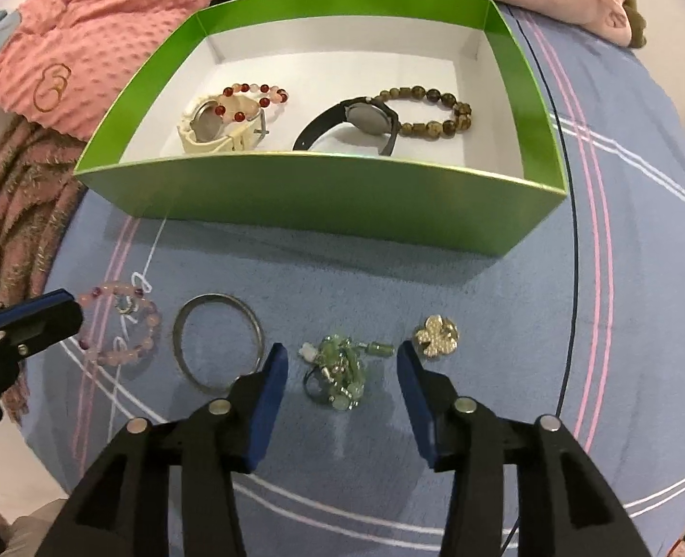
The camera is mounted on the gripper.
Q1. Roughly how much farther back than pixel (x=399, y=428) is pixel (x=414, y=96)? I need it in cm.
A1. 4.9

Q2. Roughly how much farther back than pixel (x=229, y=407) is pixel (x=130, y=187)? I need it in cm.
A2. 6.4

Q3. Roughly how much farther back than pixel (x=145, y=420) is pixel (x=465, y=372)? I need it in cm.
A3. 7.6

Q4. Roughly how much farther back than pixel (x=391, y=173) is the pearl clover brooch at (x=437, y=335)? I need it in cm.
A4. 3.3

